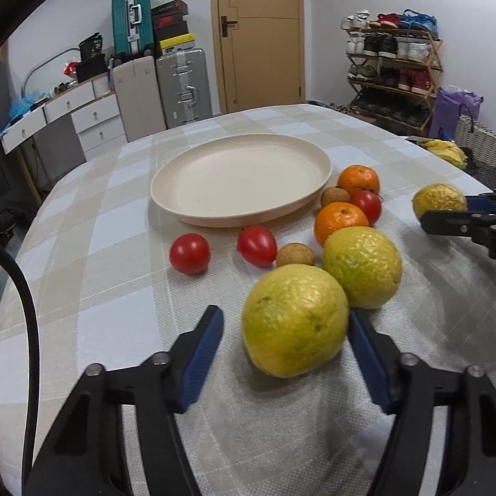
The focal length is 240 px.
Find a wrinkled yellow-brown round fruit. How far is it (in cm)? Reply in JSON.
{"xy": [295, 310], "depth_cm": 10.6}
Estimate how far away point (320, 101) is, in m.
2.458
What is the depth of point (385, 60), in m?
1.283
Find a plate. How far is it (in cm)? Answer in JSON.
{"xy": [243, 180], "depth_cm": 31.3}
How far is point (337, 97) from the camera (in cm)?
219.5
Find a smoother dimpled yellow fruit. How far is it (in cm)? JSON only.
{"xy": [362, 258], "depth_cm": 14.0}
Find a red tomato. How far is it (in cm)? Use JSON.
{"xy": [190, 255], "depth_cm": 18.6}
